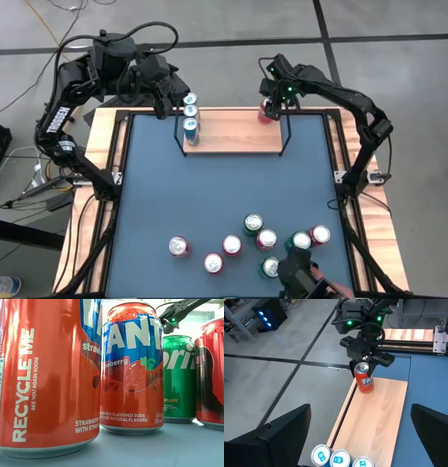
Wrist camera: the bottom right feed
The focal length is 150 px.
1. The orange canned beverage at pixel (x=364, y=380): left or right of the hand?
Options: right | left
right
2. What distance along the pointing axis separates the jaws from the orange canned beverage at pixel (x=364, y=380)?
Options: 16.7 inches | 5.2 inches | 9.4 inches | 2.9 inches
16.7 inches
